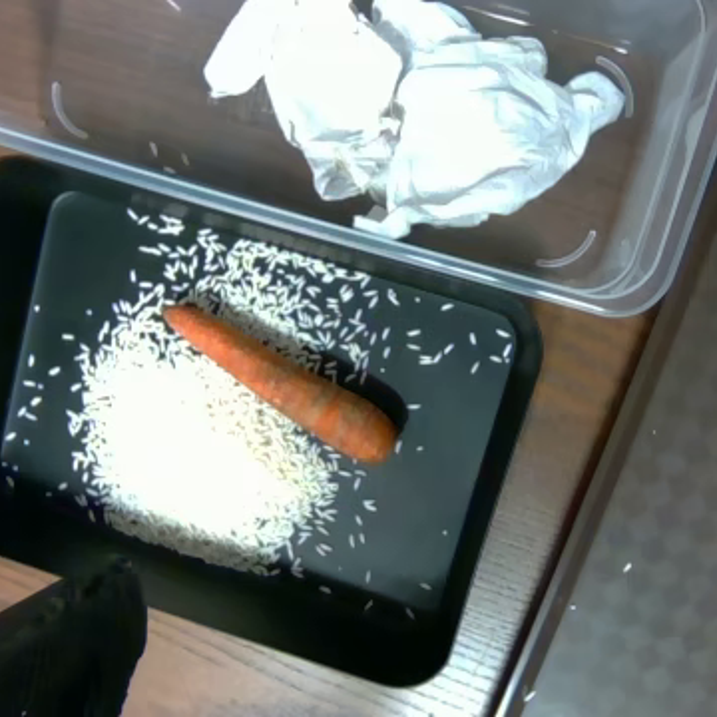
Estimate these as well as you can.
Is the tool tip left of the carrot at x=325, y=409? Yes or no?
No
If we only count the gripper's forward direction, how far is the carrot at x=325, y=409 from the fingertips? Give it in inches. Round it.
7 inches
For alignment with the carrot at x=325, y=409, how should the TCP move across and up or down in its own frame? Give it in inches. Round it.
Left 2 inches and down 3 inches
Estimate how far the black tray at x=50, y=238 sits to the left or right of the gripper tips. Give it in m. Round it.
Left 0.20 metres
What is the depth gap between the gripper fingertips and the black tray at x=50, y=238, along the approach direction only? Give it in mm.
255 millimetres
